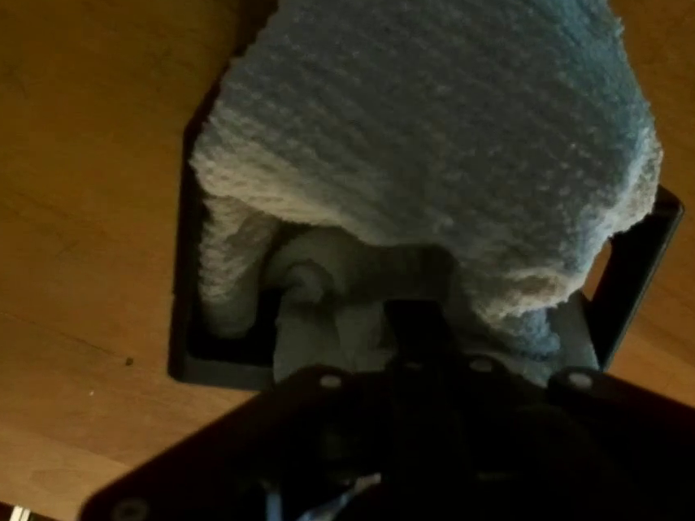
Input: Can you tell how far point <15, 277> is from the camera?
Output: 0.307 m.
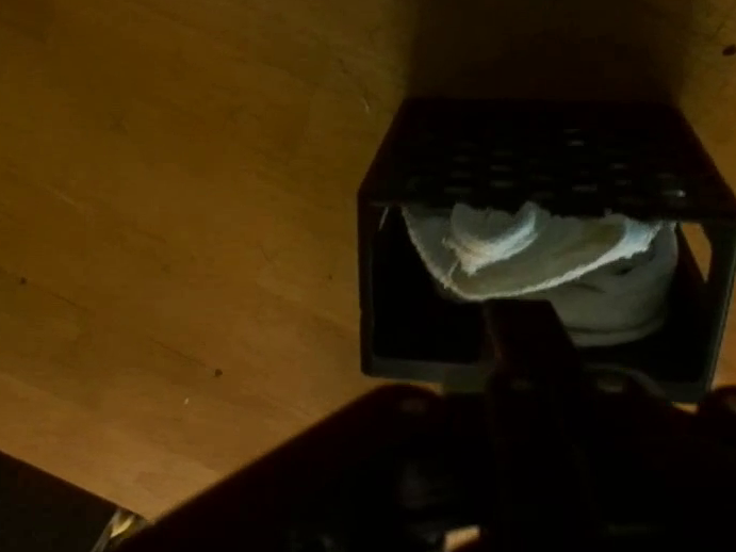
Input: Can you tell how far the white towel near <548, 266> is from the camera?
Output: 0.257 m.
